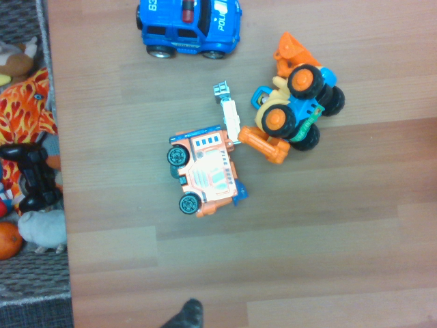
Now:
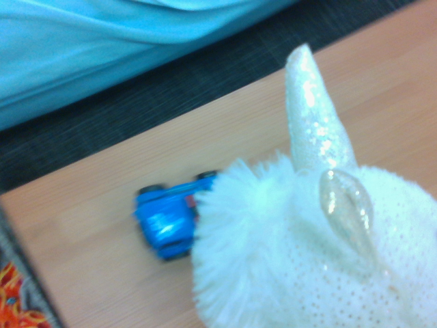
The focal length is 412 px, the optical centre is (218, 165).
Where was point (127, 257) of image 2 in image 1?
[121, 42]
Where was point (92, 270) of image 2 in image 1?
[91, 41]
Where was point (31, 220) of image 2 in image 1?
out of view
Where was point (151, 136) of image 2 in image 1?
out of view
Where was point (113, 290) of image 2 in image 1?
[101, 63]
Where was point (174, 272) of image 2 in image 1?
[154, 68]
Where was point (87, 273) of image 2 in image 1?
[86, 42]
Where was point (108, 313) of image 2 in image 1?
[92, 79]
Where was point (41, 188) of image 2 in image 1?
out of view
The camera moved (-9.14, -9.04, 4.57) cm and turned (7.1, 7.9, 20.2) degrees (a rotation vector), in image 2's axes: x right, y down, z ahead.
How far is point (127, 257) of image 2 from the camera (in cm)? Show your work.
Same point in image 1: (121, 42)
Lens distortion: small
With the camera's turn undone = (121, 42) rotated by (-7.1, -7.9, -20.2) degrees = (34, 142)
Disparity in y = 142 - 257 = -115 px
Pixels from centre = 142 - 165 = -23 px
Depth = (focal length * move down - pixels from centre * move ahead) / disparity = (412 * (-9.04) - (-23) * 4.57) / (-115) = (-3724.48 - (-105.11)) / (-115) = -3619.37 / (-115) = 31.5 cm
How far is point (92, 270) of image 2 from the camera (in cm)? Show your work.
Same point in image 1: (91, 41)
Lens distortion: small
With the camera's turn undone = (91, 41) rotated by (-7.1, -7.9, -20.2) degrees = (2, 151)
Disparity in y = 151 - 270 = -119 px
Pixels from centre = 151 - 165 = -14 px
Depth = (focal length * move down - pixels from centre * move ahead) / disparity = (412 * (-9.04) - (-14) * 4.57) / (-119) = (-3724.48 - (-63.98)) / (-119) = -3660.5 / (-119) = 30.8 cm
